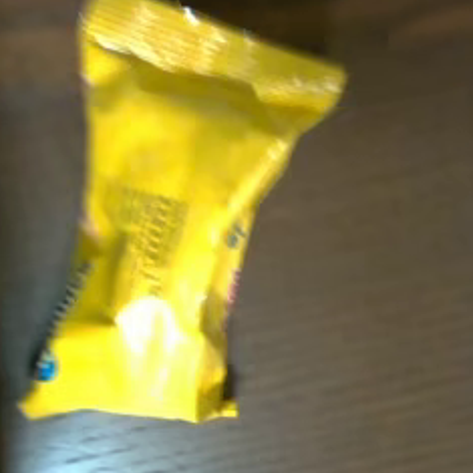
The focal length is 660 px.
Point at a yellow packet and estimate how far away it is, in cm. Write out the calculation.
Position in the image: (206, 99)
Edges: (94, 407), (221, 25)
Size in the image = √((221 − 94)² + (407 − 25)²) = 403 px
Physical size ≈ 10.6 cm
Depth = focal length × physical size ÷ size in the image = 660 × 10.6 ÷ 403 = 17.4 cm
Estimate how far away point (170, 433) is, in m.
0.215
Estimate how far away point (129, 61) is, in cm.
16.0
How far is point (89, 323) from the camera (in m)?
0.173
